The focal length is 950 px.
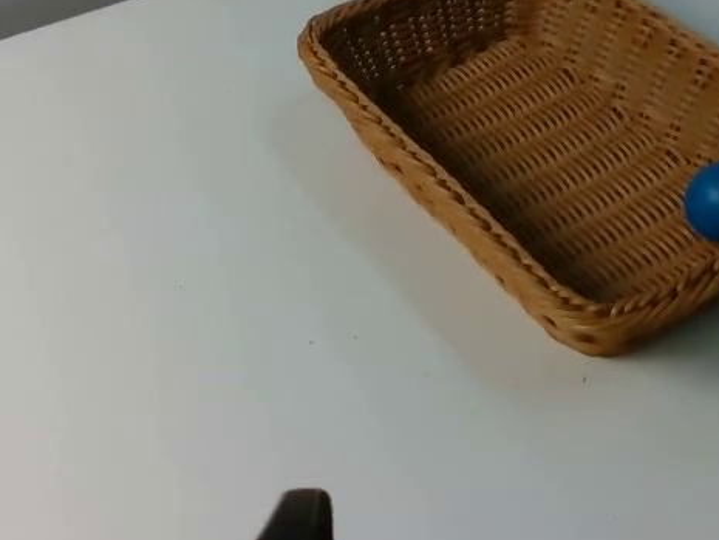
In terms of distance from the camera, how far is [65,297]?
0.56 m

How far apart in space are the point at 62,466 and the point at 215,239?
0.542 ft

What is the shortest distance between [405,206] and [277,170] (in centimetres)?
9.1

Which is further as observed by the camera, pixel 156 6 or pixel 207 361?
pixel 156 6

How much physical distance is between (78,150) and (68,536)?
291mm

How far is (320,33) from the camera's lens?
2.009 feet

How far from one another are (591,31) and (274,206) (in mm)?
241

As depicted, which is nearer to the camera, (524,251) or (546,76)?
(524,251)

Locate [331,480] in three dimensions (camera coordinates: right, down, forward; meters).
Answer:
(-0.013, 0.102, 0.457)

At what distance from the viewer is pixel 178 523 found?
1.475 feet

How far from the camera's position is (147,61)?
71.4cm

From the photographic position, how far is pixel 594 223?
0.55 meters

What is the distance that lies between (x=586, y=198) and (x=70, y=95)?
14.83 inches

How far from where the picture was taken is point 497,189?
22.79 inches

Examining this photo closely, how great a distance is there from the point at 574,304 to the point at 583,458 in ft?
0.25

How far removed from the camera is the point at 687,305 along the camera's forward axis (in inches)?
17.62

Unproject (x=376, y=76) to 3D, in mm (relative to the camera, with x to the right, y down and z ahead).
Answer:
(12, -131, 644)

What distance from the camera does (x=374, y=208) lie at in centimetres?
58.4

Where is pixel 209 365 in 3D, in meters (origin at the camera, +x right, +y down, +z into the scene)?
(-0.081, 0.052, 0.512)

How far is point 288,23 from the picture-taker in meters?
0.73
